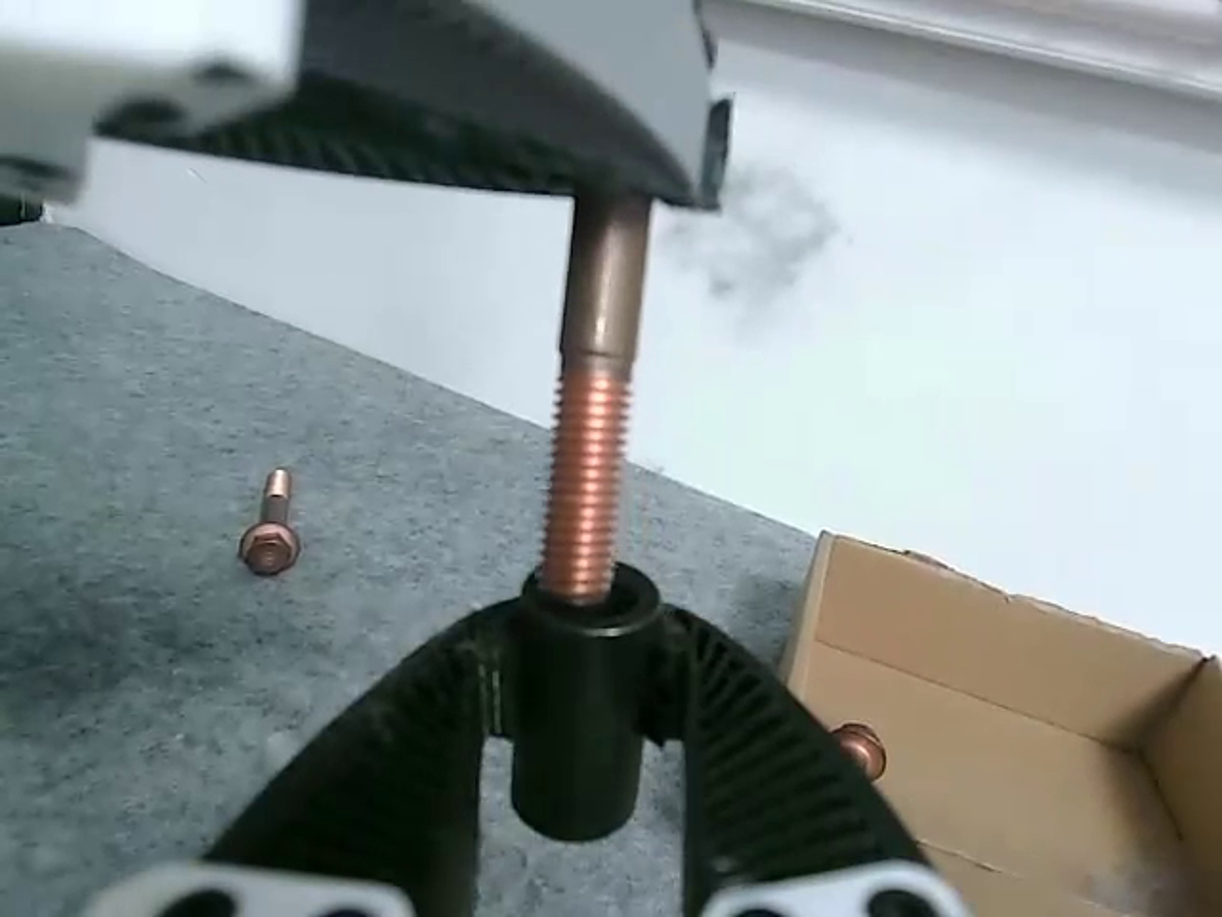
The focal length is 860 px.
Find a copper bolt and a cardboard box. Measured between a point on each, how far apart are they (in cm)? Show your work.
Copper bolt: at (604, 287), depth ≈ 10.2 cm
Cardboard box: at (1051, 736), depth ≈ 34.0 cm
Offset across the image ≈ 21.1 cm
Depth offset = 34.0 − 10.2 = 23.8 cm
Distance = √(offset across the image² + depth offset²) = √(21.1² + 23.8²) = 31.8 cm
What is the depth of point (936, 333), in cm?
41.2
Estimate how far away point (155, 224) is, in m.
0.604
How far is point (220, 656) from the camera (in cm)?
27.9
